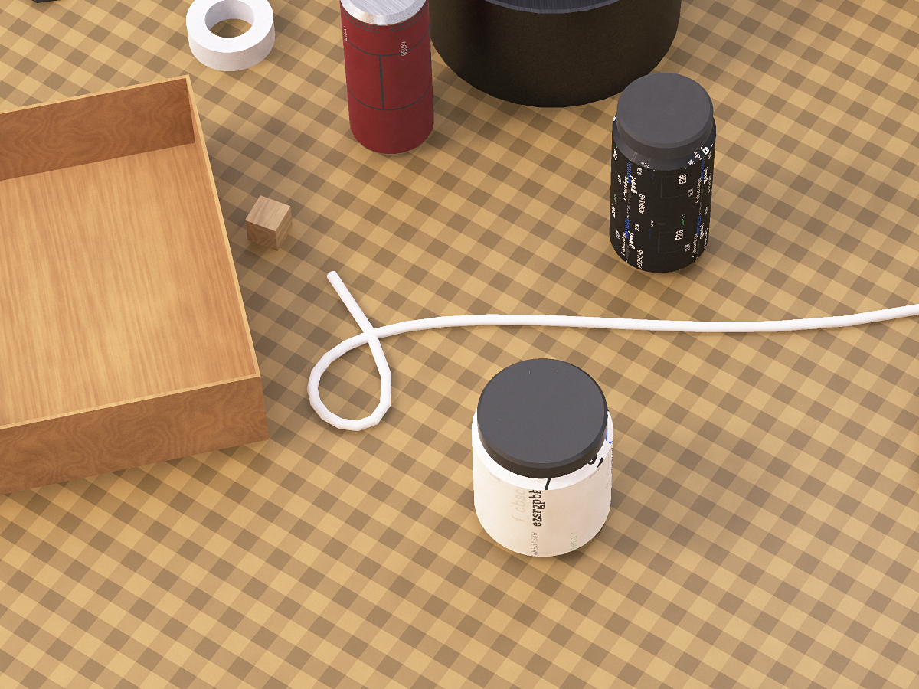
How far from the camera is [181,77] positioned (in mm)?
1956

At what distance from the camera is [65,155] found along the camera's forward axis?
6.530ft

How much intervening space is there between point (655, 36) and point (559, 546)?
366 millimetres

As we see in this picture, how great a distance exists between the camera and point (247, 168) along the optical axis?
78.78 inches

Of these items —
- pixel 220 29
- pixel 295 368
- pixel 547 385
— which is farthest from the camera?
pixel 220 29

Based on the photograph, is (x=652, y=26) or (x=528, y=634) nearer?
(x=528, y=634)

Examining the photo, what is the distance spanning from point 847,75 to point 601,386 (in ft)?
0.93

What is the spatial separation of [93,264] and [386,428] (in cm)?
21.7

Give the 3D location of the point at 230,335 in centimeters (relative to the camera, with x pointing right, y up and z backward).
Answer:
(-13.8, 0.5, -192.6)

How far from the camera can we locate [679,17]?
81.10 inches

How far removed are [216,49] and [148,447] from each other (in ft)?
0.98

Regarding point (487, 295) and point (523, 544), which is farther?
point (487, 295)

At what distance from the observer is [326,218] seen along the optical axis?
6.488ft

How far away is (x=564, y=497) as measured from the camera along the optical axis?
1781 millimetres

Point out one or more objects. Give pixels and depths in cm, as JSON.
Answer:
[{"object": "block", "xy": [269, 223], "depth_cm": 195.1}]

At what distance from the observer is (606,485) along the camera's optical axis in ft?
5.94

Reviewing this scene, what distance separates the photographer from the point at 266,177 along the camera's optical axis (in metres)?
2.00

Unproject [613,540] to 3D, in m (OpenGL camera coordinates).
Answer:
(0.089, -0.113, -1.843)
